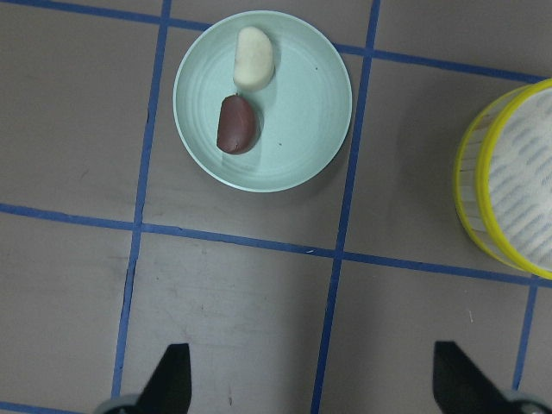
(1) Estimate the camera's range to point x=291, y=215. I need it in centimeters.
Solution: approx. 47.7 centimeters
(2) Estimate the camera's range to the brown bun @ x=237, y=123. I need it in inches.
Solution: approx. 16.9 inches
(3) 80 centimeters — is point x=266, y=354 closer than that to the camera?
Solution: yes
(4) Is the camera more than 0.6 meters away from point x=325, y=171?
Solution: no
